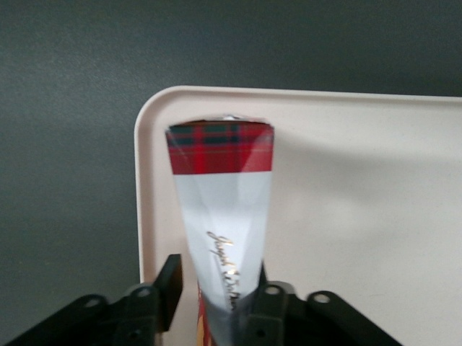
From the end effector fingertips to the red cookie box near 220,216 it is 7.1 centimeters.
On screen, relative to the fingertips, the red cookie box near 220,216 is higher.
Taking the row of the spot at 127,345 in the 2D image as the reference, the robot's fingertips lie above it.
